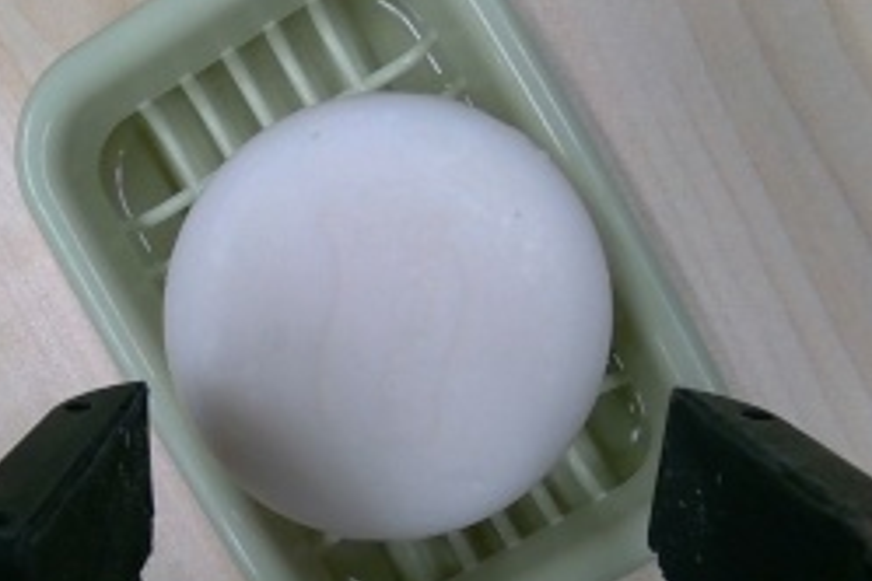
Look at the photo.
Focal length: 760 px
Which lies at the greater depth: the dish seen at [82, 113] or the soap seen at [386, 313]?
the dish

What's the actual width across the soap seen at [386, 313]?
6.2 cm

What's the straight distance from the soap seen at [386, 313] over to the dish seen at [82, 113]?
6.5 cm

